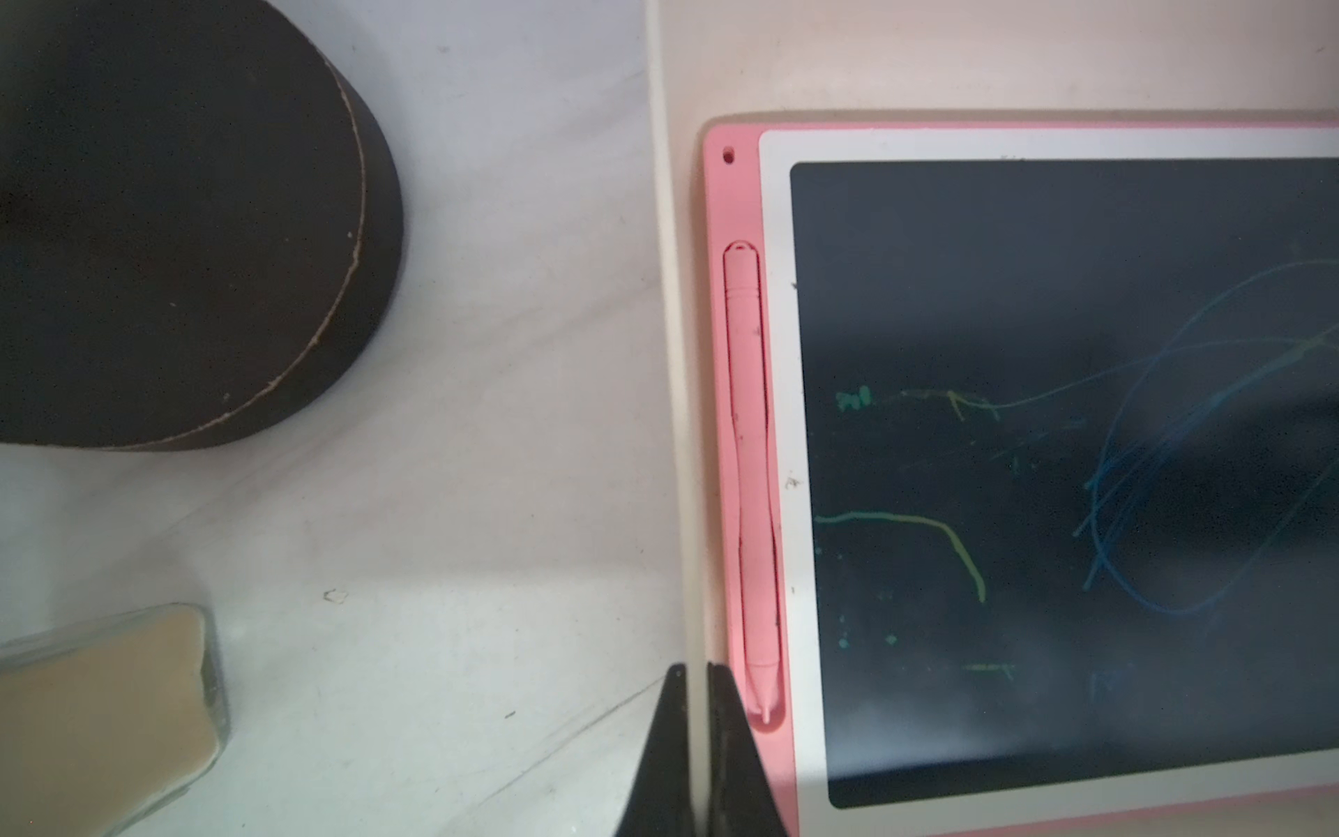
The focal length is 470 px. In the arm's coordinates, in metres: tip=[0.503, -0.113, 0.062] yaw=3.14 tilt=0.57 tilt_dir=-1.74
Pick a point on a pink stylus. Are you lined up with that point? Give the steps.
Pink stylus: pixel (754, 472)
Going straight down, the gripper lands at: (675, 618)
Gap right in the picture ≈ 0.019 m
Gap up in the picture ≈ 0.039 m
Picture right, in the arm's axes = (cos(yaw), sin(yaw)) = (cos(3.14), sin(3.14)) = (-1.000, 0.002)
Picture up, in the arm's axes = (-sin(yaw), cos(yaw)) = (-0.002, -1.000)
Move = gap right × picture right + gap up × picture up = 0.019 × (-1.000, 0.002) + 0.039 × (-0.002, -1.000) = (-0.019, -0.039) m
Target = tip + move = (0.503, -0.113) + (-0.019, -0.039) = (0.484, -0.152) m
Length of the move = √((-0.019)² + (-0.039)²) = 0.043 m
Lined up (within 0.02 m)? 0.043 ≥ 0.02, so no
